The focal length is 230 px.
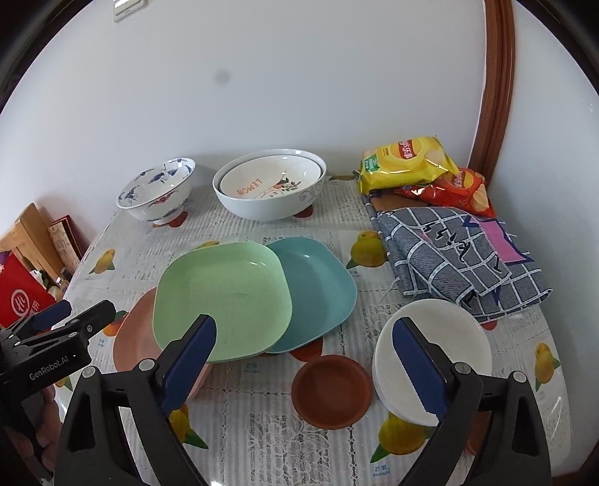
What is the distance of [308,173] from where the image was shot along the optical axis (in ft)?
1.350

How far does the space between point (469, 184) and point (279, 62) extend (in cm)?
42.5

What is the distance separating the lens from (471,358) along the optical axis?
0.537 feet

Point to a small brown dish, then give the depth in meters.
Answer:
(331, 391), 0.188 meters

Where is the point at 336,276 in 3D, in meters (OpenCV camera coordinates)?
(0.038, 0.026, 0.275)

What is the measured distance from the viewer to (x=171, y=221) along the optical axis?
40.4 cm

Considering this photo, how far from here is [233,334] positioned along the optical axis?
0.212 m

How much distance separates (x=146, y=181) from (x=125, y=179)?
0.126m

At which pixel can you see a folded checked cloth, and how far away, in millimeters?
(457, 258), 266 millimeters

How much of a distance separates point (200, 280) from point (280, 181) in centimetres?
27.0

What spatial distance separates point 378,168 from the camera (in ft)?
1.210

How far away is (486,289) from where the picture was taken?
0.740ft

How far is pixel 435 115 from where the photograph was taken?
39.8 cm

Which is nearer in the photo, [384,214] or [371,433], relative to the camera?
[371,433]

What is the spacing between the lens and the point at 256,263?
0.862 feet

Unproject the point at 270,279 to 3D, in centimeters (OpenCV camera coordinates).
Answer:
(-3.7, 2.6, 24.7)

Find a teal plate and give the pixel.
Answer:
(318, 295)

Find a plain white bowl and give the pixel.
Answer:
(463,333)

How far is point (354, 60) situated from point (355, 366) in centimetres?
50.2

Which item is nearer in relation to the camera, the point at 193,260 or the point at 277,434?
the point at 277,434

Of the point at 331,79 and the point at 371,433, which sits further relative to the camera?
the point at 331,79
